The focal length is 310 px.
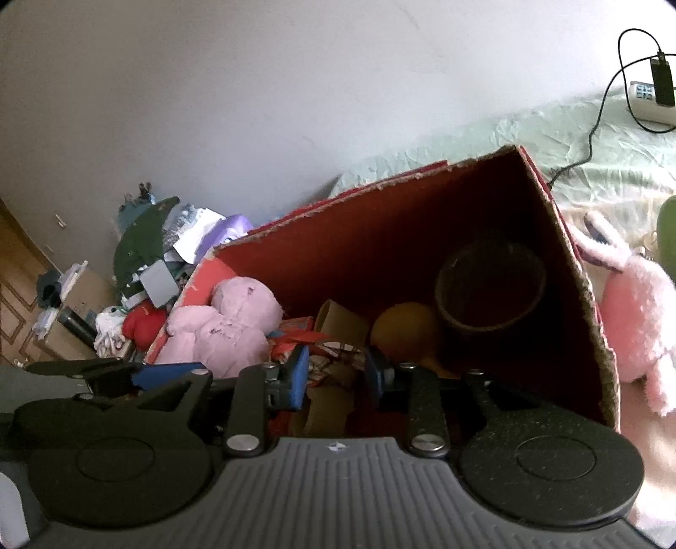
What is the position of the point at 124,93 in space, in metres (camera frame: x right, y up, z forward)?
(-0.498, 0.425, 0.478)

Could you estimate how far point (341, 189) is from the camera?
0.51 m

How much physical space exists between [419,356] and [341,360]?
1.98 inches

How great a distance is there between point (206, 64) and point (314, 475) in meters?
0.64

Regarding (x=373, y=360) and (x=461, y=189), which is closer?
(x=373, y=360)

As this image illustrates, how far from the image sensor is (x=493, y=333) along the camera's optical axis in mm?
158

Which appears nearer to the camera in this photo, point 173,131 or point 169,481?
point 169,481

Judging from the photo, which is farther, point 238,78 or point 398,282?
point 238,78

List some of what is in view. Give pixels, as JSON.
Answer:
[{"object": "box", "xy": [562, 262]}, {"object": "pink plush rabbit", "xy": [634, 313]}]

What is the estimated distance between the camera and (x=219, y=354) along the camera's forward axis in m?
0.20

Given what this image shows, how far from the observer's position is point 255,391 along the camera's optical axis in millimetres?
79

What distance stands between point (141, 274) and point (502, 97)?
68.5 cm

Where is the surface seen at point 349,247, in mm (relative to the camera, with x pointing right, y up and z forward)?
(2, 27, 238)

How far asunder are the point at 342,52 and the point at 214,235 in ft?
1.24

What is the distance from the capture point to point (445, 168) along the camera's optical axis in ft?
0.57

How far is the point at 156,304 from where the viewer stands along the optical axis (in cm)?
44.6

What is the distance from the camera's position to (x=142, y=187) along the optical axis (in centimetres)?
62.9

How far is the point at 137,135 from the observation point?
1.804 feet
